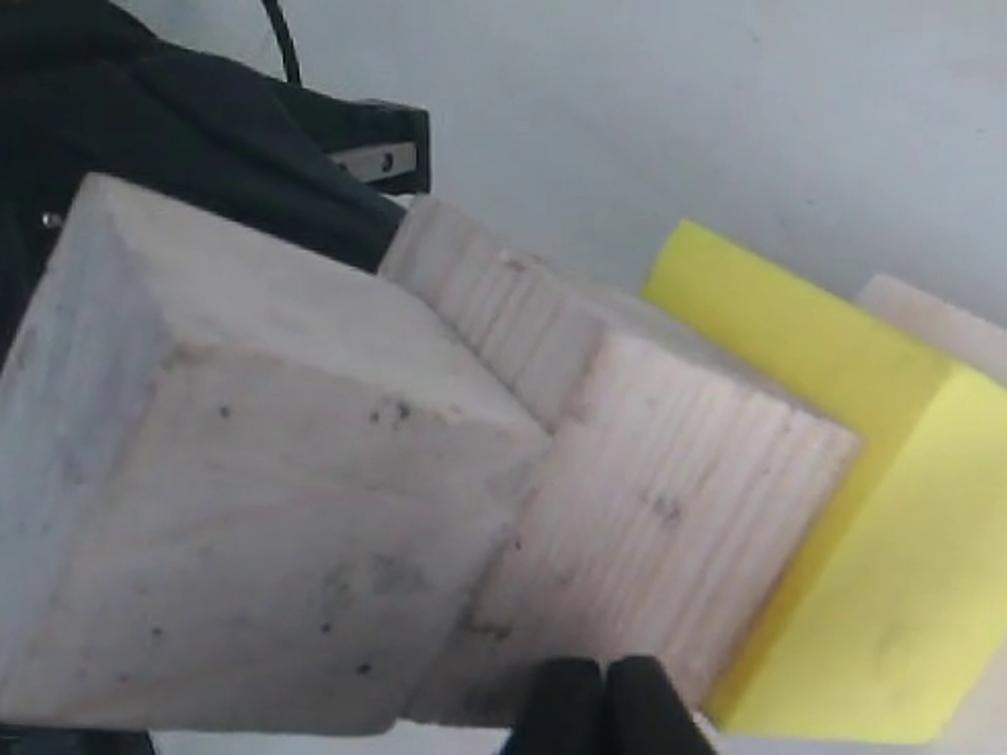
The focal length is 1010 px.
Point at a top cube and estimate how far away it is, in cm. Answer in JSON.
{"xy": [226, 513], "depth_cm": 8.7}
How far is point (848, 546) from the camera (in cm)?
13.3
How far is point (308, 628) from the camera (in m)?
0.098
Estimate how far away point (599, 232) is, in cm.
40.2
